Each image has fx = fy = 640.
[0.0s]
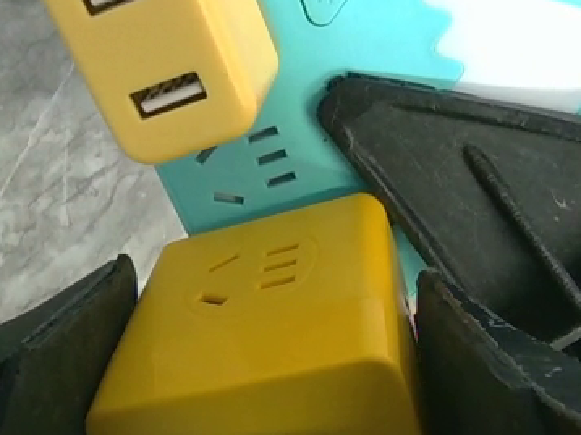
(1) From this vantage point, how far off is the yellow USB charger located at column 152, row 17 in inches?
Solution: about 4.0 inches
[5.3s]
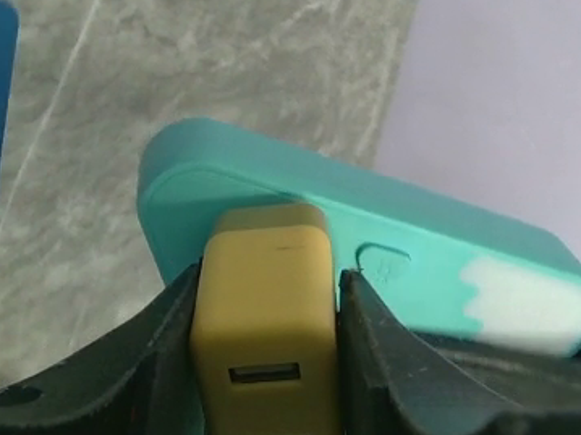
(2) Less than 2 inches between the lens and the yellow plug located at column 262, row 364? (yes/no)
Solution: no
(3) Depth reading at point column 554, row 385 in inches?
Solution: about 6.7 inches
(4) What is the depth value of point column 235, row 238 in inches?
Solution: about 5.3 inches
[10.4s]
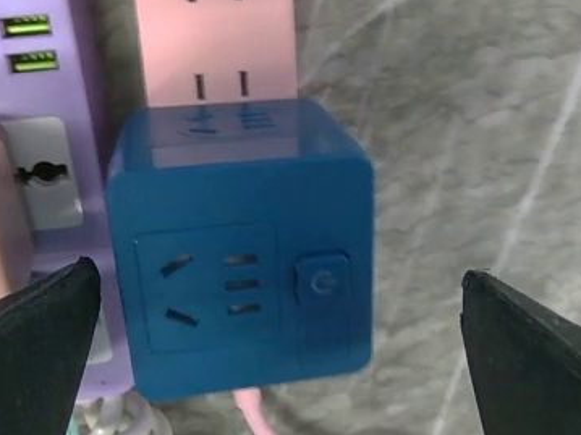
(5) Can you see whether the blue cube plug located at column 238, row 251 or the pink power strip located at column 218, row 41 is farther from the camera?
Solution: the pink power strip
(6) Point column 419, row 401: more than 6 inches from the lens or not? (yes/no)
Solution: yes
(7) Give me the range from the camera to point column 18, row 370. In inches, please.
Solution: about 4.4 inches
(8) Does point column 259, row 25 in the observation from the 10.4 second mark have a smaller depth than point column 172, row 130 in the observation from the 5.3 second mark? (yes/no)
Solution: no
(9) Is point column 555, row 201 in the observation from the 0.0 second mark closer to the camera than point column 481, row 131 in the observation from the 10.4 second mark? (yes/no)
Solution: yes
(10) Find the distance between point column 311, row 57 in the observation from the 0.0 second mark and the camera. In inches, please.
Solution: about 5.5 inches
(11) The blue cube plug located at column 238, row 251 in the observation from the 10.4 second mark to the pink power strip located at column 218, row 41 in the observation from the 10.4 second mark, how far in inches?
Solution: about 2.8 inches
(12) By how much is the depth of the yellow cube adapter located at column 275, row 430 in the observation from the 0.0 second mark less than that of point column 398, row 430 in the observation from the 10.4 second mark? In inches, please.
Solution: 7.1 inches
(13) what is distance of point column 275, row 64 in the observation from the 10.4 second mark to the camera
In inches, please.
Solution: about 7.3 inches
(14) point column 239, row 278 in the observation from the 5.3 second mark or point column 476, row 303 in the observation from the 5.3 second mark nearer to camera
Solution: point column 239, row 278 in the observation from the 5.3 second mark
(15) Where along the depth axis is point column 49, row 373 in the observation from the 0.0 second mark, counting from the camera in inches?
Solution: about 3.9 inches
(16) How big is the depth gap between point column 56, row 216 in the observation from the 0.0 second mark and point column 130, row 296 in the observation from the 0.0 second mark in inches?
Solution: about 6.7 inches
